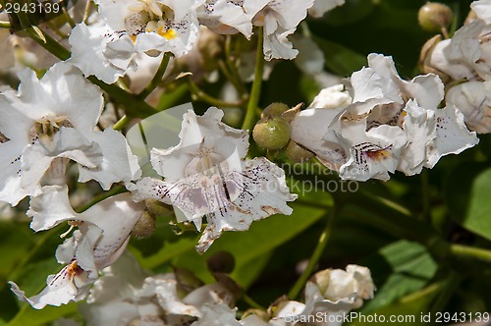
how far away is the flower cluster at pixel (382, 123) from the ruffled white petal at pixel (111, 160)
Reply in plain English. In the real scene, the ruffled white petal at pixel (111, 160) and the flower cluster at pixel (382, 123) are separated by 3.0 inches, point to point.
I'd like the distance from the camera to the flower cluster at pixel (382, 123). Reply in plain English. The camera is separated from the flower cluster at pixel (382, 123) by 14.0 inches.
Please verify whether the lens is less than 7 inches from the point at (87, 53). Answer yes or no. no
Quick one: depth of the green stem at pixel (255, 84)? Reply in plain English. From where the picture was taken, the green stem at pixel (255, 84) is about 14.3 inches away.
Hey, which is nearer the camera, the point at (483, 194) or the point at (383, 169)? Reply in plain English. Of the point at (383, 169) and the point at (483, 194), the one nearer the lens is the point at (383, 169).
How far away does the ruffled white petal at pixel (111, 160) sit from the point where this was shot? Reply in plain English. From the lens, the ruffled white petal at pixel (111, 160) is about 13.1 inches away.
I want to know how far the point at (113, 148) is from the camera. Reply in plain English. The camera is separated from the point at (113, 148) by 13.1 inches.
